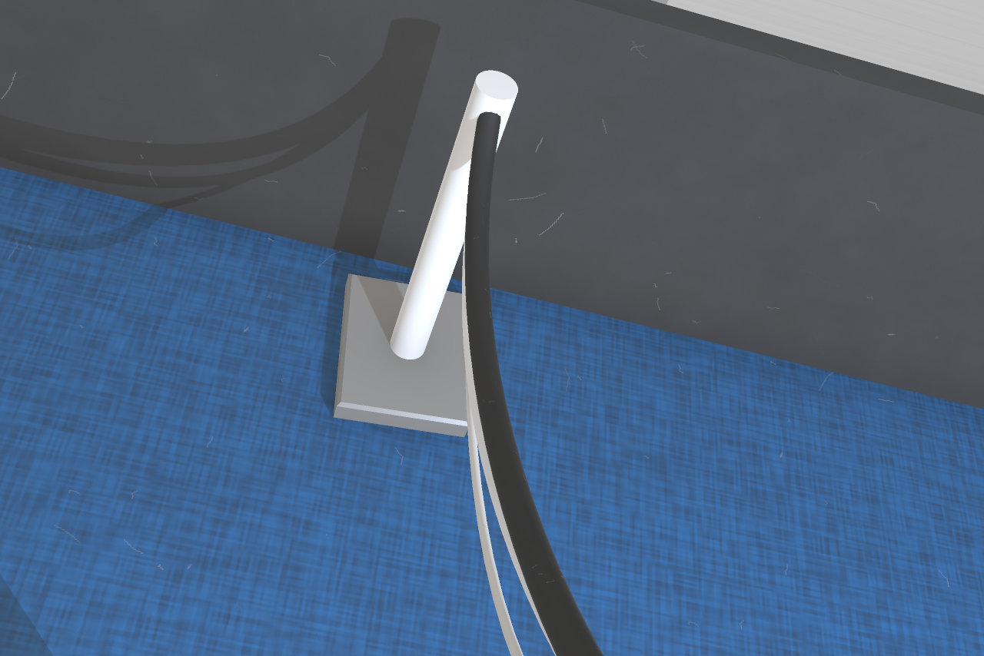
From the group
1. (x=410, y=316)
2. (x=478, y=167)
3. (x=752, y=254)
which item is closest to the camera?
(x=478, y=167)

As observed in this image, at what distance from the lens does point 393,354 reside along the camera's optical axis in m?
0.77

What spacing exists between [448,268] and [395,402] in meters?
0.09

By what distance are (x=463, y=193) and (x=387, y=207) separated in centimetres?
14.3

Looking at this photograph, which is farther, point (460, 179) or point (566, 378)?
point (566, 378)

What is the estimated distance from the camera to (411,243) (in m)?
0.82

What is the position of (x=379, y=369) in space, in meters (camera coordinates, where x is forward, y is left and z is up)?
(0.760, 0.066, -0.025)

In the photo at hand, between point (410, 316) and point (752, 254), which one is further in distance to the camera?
point (752, 254)

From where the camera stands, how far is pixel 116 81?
2.442 feet

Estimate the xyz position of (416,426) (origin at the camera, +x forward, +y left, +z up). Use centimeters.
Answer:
(75.3, 4.4, -5.7)

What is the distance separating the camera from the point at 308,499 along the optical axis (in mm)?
708

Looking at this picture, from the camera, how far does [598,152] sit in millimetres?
755

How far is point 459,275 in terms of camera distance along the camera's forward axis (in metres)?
0.84

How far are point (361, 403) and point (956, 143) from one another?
36.7 centimetres

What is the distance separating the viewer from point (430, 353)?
778 mm

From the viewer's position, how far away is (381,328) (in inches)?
30.73

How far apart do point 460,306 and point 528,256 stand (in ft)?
0.18

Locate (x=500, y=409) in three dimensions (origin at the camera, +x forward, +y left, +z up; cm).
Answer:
(50.4, -0.3, -3.2)

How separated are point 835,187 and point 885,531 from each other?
0.22 m

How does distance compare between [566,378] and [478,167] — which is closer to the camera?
[478,167]

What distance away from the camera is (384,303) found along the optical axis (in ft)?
2.60

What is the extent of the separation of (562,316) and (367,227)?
14.0 centimetres

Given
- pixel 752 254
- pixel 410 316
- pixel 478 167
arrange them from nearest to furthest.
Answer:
pixel 478 167, pixel 410 316, pixel 752 254
